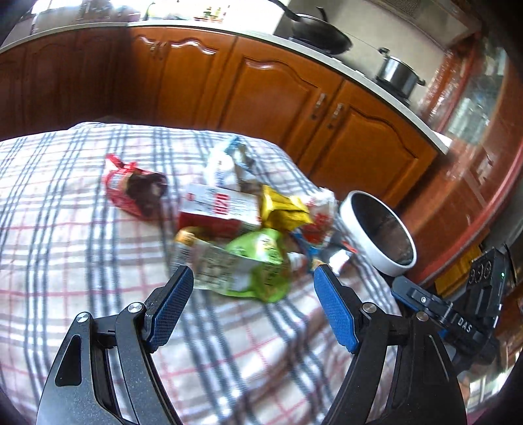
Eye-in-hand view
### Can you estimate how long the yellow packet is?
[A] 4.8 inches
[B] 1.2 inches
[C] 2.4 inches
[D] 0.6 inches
C

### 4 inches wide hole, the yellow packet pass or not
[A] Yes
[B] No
A

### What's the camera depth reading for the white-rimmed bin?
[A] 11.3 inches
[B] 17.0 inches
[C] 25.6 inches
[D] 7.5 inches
B

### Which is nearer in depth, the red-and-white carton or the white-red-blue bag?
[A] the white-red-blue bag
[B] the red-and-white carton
B

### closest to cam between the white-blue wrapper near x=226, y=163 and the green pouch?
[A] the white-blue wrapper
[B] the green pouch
B

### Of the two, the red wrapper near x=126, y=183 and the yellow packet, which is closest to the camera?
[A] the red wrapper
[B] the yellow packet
A

